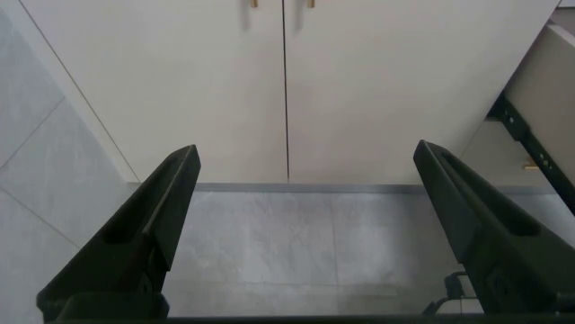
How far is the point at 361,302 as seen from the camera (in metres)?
0.648

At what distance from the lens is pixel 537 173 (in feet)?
2.312

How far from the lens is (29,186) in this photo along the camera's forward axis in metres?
0.479

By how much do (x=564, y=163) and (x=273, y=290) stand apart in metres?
0.579

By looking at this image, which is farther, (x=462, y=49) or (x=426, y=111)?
(x=426, y=111)

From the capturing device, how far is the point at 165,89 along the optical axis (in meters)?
0.529

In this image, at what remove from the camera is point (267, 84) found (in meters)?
0.521

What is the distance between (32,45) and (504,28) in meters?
0.742

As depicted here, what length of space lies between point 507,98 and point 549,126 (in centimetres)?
11.3

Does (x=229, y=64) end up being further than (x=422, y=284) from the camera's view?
No

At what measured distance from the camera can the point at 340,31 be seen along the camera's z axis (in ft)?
1.469

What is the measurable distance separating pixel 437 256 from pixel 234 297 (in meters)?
0.498

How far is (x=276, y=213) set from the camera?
31.22 inches

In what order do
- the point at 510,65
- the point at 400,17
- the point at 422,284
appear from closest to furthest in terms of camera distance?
the point at 400,17, the point at 510,65, the point at 422,284

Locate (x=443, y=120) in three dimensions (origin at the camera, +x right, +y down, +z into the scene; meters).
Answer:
(0.316, -0.088, 0.584)

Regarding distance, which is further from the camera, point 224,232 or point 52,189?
point 224,232

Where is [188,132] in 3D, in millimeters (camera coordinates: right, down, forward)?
(-204, -66, 610)

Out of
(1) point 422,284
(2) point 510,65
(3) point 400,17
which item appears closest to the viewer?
(3) point 400,17

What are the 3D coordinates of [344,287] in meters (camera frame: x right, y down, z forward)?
(0.135, 0.283, 0.669)

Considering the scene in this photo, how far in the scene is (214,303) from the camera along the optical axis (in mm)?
640

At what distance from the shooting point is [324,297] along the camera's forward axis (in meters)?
0.654

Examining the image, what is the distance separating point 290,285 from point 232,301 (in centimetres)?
13.5

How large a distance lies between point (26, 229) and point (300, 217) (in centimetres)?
56.1
